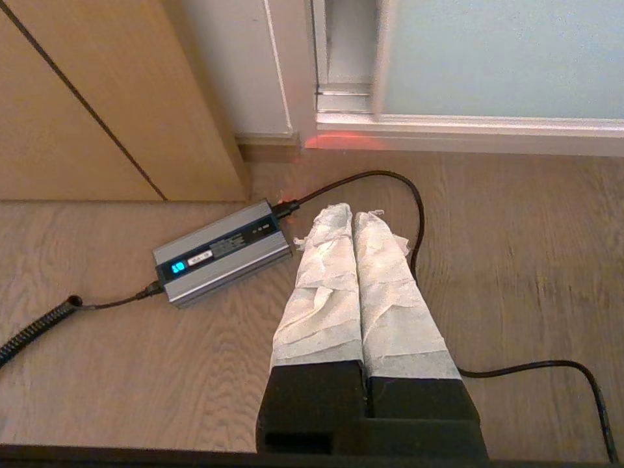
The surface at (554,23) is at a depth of 59.7 centimetres.
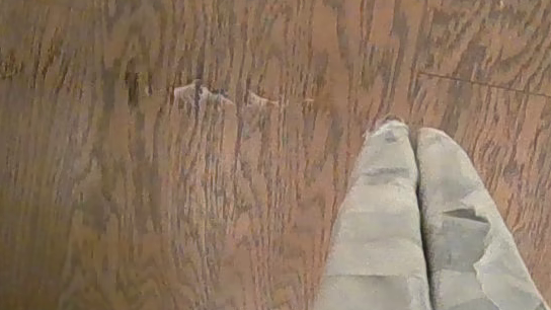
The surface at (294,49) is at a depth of 55.2 centimetres.
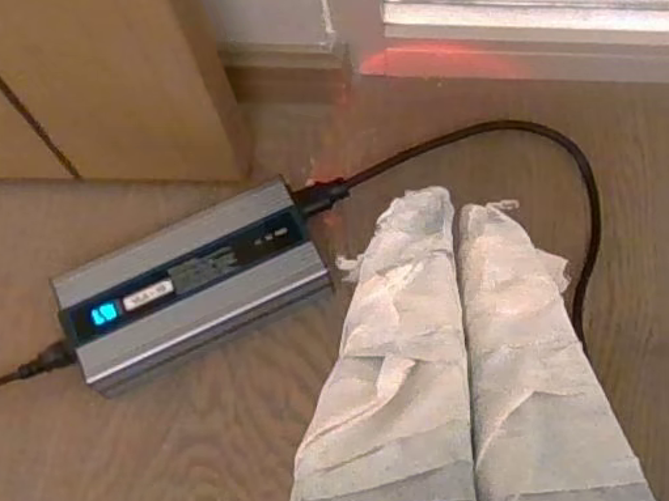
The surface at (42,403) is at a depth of 77.9 centimetres.
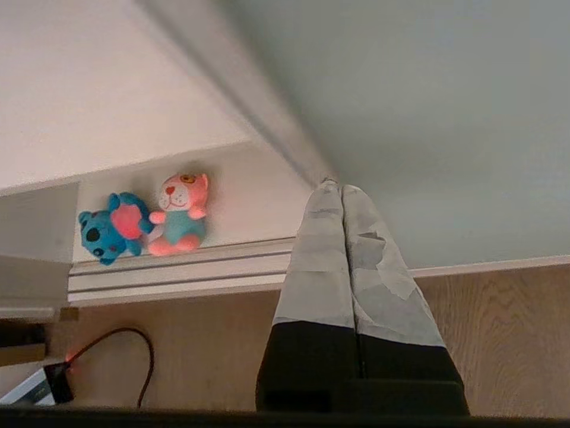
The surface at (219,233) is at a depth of 90.5 centimetres.
